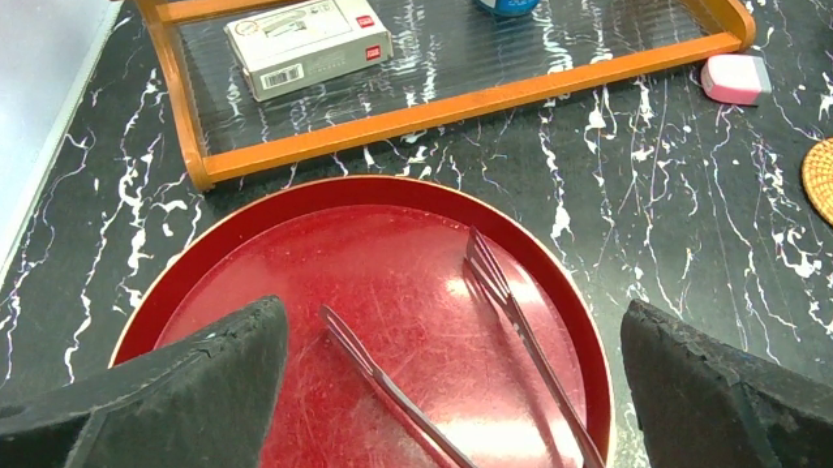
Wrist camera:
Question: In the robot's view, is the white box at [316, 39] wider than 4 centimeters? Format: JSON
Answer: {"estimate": true}

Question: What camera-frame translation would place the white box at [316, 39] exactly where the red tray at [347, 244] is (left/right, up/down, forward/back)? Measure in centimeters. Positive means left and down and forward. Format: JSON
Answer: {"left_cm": -2.8, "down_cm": 15.4, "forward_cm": -2.2}

